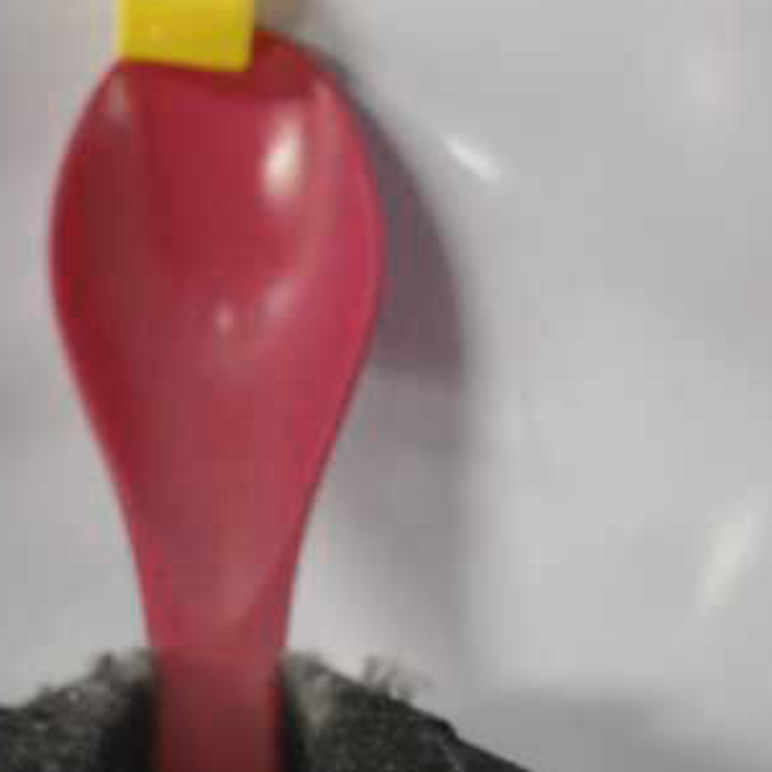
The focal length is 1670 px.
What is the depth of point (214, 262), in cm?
17.8
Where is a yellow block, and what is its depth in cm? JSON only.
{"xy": [155, 39], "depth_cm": 18.0}
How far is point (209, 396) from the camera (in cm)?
17.5
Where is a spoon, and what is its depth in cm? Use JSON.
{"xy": [216, 239], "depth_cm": 17.8}
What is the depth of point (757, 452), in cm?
17.2
